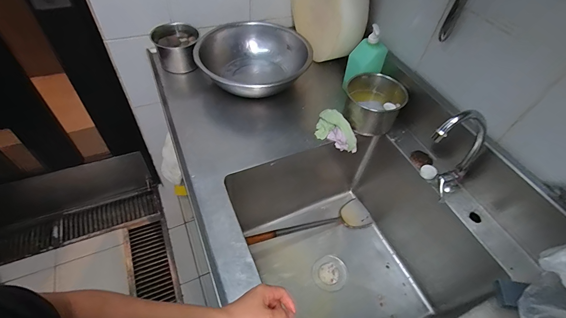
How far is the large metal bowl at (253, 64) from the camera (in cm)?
99.7
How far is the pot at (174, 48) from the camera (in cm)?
103.0
